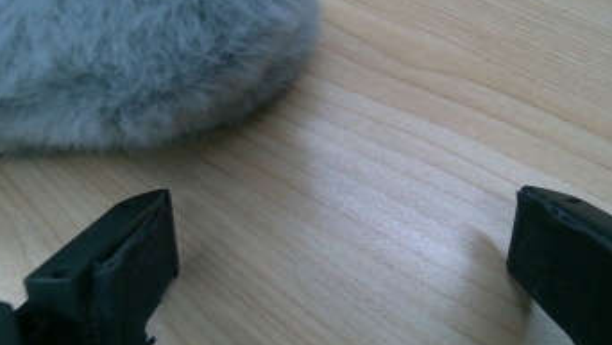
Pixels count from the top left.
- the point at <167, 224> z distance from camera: 0.081 metres
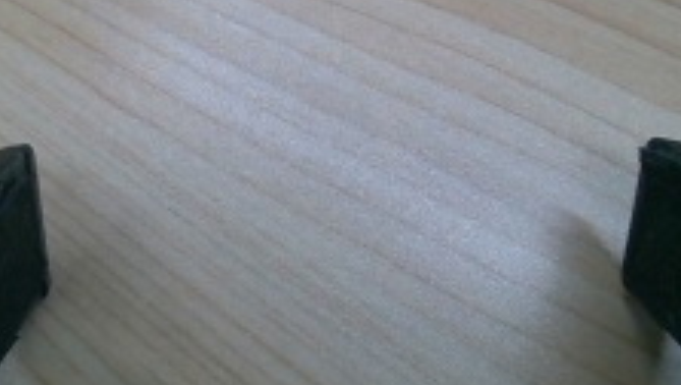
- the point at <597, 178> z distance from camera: 0.114 metres
